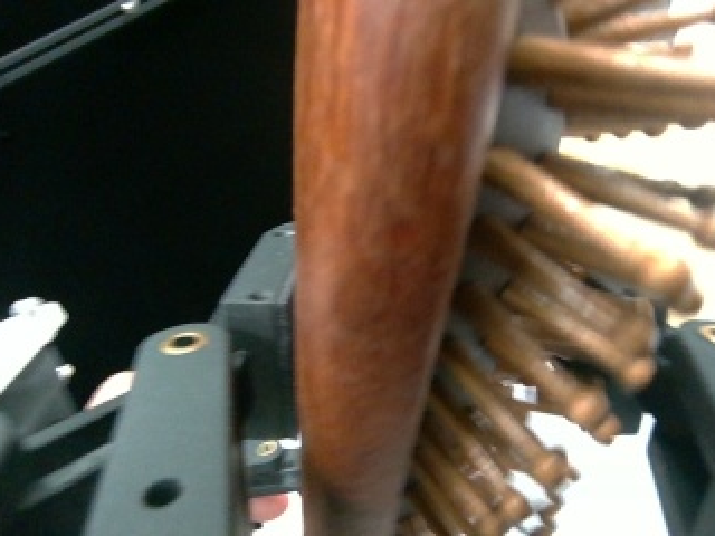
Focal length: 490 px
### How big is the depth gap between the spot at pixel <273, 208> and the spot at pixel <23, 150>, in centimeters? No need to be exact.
34 centimeters.

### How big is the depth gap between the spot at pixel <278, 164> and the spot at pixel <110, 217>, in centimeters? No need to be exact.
20 centimeters.

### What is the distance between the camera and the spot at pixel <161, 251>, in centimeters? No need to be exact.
116 centimeters.

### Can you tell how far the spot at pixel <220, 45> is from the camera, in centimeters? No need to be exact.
113 centimeters.

